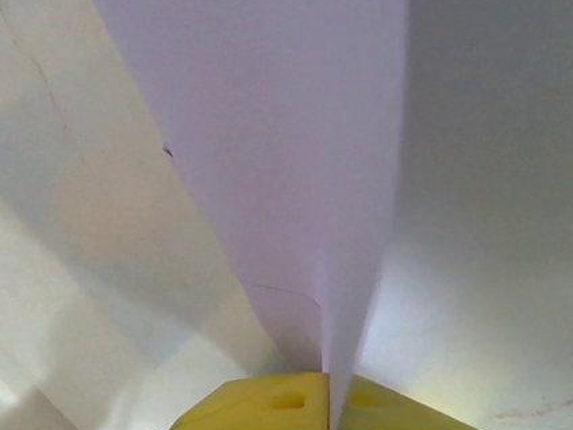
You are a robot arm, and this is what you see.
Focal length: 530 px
Along the tool axis, the pale lilac paper plane @ (250, 3) sits beyond the tool tip by 27 millimeters.
In the left-right direction, the pale lilac paper plane @ (250, 3) is displaced from the claw by 14 millimeters to the left.
From the hand camera's perspective, the pale lilac paper plane @ (250, 3) is offset from the gripper centerline by 63 millimeters up.
